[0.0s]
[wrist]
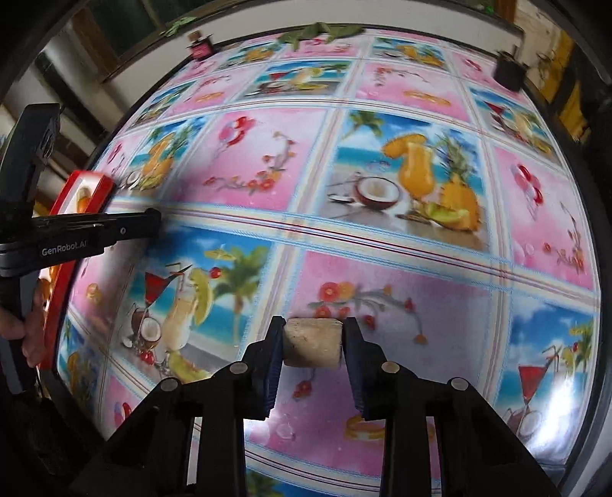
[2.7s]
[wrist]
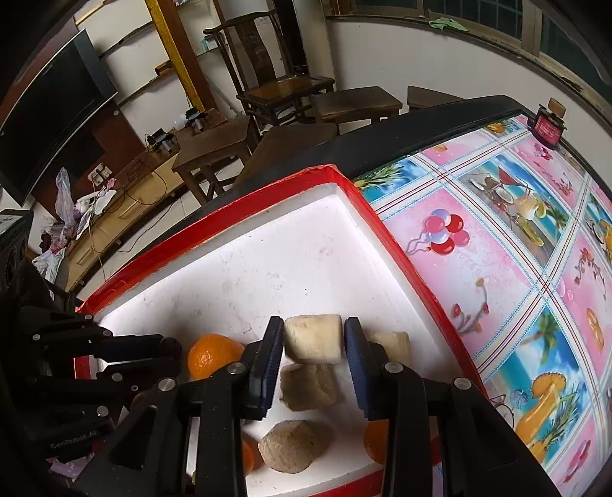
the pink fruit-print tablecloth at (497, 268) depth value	14.5 cm.
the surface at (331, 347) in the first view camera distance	10.8 cm.
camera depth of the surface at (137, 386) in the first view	13.1 cm.
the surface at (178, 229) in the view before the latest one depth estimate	17.4 cm.
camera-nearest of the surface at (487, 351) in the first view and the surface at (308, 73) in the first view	The surface at (487, 351) in the first view.
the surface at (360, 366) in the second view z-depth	8.2 cm.
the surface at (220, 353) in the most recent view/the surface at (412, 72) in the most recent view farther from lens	The surface at (412, 72) in the most recent view.
